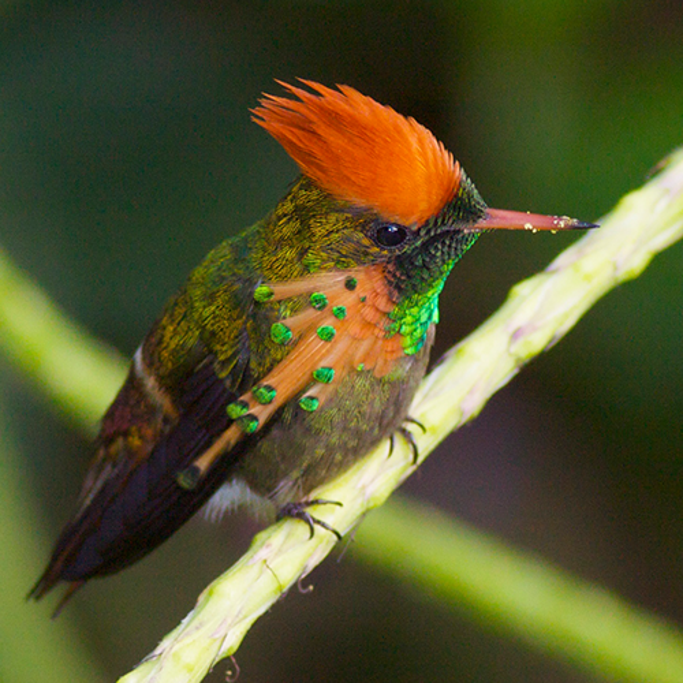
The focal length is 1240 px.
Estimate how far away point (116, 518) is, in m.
0.132
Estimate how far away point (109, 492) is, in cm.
13.4
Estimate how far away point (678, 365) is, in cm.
16.3
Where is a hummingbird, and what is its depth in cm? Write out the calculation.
Pixel: (284, 333)
Edges: (59, 608), (436, 141)
Apparent size = √((436 − 59)² + (608 − 141)²) = 600 px
Actual size ≈ 5.9 cm
Distance = focal length × actual size / apparent size = 1240 × 5.9 / 600 = 12.2 cm
